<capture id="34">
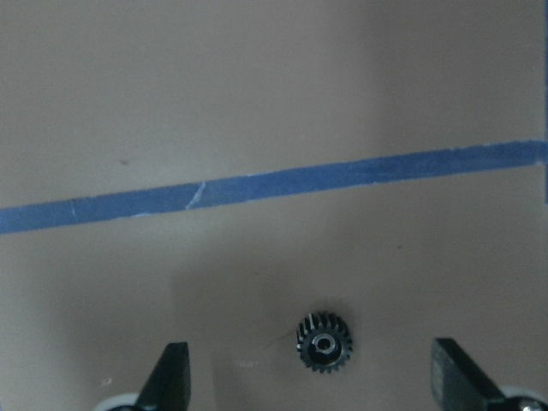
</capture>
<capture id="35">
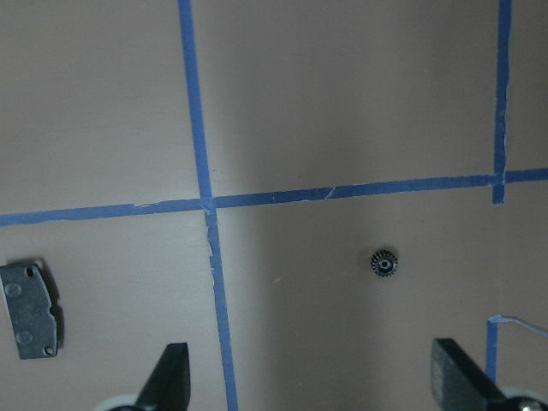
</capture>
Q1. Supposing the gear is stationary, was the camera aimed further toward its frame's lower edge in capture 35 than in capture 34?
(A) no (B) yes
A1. B

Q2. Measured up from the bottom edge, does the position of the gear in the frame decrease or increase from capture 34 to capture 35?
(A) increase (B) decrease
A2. A

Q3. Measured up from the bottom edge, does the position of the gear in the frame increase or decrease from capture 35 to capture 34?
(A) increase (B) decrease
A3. B

